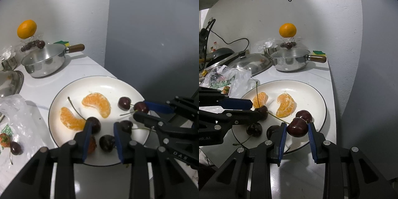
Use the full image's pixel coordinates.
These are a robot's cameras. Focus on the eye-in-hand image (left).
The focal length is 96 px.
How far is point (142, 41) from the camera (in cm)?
28.5
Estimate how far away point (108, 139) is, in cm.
13.2
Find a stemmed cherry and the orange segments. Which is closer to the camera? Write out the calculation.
Stemmed cherry: at (95, 125), depth ≈ 14.5 cm
Orange segments: at (97, 104), depth ≈ 17.8 cm
Depths: 14.5 < 17.8
Answer: stemmed cherry
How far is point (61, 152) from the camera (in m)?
0.064
